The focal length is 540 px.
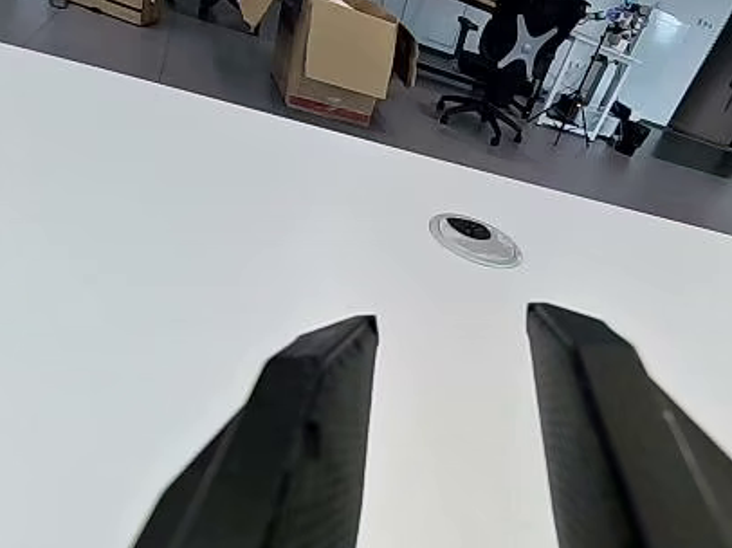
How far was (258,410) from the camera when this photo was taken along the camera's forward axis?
68 mm

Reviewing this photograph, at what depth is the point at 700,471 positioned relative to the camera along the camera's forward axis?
0.189ft

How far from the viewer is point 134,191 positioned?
31.8cm

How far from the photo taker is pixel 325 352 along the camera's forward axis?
0.075m

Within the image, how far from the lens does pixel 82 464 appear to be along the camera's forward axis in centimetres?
16.9

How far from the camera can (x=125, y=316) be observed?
23.1cm

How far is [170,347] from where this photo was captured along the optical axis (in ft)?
0.732

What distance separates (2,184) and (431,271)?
0.230 m

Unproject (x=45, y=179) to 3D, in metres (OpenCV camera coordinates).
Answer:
(-0.165, -0.048, 0.300)

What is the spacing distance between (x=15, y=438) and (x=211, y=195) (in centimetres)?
19.5

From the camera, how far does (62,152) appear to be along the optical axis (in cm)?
32.8

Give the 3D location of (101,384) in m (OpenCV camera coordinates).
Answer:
(-0.092, 0.039, 0.197)

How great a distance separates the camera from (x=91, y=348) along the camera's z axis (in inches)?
8.27

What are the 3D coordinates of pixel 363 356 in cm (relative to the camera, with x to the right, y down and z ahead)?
(0.0, 1.3, 8.7)
